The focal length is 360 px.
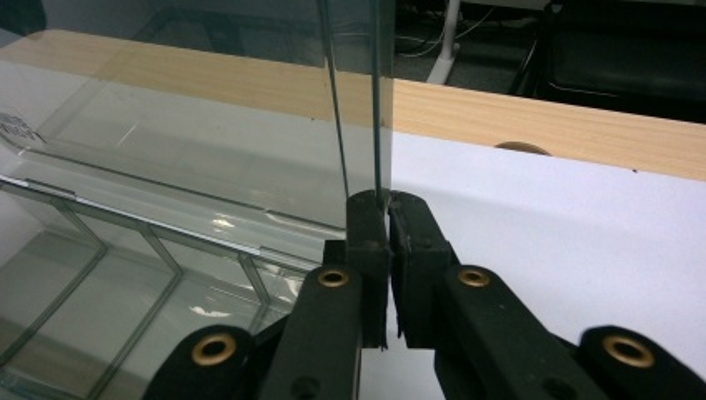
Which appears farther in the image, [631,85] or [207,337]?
[631,85]

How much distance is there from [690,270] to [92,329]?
0.28 meters

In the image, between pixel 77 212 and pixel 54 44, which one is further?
pixel 77 212

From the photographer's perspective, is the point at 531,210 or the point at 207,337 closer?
the point at 207,337

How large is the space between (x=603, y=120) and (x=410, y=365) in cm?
25.2

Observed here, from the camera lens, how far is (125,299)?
17.1 centimetres

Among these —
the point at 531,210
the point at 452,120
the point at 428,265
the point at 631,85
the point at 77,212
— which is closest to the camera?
the point at 428,265

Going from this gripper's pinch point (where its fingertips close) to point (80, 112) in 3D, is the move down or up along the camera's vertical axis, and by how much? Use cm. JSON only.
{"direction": "up", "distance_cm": 3.8}

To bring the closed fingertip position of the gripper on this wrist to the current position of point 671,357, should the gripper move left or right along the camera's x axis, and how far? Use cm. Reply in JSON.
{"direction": "right", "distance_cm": 3.9}

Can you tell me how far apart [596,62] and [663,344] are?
0.74m

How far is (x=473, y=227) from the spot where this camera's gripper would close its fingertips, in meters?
0.10

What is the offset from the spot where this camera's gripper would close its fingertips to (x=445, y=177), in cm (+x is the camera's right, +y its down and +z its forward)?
(4.6, -1.9, 10.2)

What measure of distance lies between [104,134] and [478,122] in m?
0.25

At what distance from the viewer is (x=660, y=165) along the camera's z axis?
0.25m

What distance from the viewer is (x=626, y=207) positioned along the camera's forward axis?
0.19 metres

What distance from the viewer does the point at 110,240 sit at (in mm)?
184

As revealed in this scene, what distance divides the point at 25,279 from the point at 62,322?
0.04 meters

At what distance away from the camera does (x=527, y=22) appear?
5.518ft

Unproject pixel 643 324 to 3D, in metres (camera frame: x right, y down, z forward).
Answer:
(0.125, 0.053, 0.154)

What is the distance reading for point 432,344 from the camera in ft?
0.26

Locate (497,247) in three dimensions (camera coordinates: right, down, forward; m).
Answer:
(0.073, 0.024, 0.182)

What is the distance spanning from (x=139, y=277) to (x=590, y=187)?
24.4 centimetres

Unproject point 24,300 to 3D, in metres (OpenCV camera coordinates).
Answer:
(-0.158, 0.049, 0.173)

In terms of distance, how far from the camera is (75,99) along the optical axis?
12.5cm

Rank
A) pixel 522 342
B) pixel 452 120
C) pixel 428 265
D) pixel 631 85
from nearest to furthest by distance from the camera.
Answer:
1. pixel 522 342
2. pixel 428 265
3. pixel 452 120
4. pixel 631 85

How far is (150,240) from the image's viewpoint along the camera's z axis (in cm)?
15.4

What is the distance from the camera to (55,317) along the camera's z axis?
167 mm
